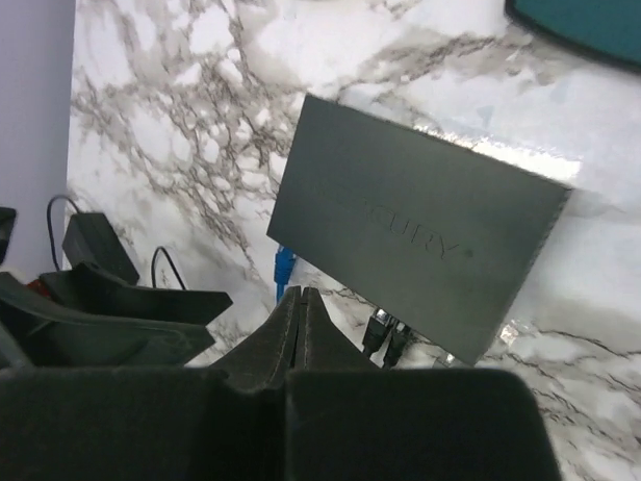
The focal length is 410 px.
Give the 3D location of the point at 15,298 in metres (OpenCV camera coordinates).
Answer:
(-0.159, 0.030, 0.209)

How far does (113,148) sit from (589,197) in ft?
1.493

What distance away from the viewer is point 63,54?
508 mm

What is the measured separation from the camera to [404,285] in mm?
227

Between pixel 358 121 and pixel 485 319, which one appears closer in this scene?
pixel 485 319

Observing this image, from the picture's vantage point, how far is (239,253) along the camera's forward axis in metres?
0.345

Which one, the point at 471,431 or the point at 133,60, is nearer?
the point at 471,431

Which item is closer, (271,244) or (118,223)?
(271,244)

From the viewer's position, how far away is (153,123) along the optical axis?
404mm

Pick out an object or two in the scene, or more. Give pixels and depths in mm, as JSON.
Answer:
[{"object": "switch", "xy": [416, 232], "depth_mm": 219}]

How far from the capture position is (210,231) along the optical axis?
36.6cm

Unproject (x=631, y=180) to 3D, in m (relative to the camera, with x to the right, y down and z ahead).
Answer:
(0.139, -0.027, 0.181)

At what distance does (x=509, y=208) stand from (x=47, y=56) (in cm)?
56.6

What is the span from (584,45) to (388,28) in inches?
4.37

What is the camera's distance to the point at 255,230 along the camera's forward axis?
1.085 ft

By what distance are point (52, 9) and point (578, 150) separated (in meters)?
0.580

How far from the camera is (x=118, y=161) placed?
1.487ft

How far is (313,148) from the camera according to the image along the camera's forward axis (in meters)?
0.255
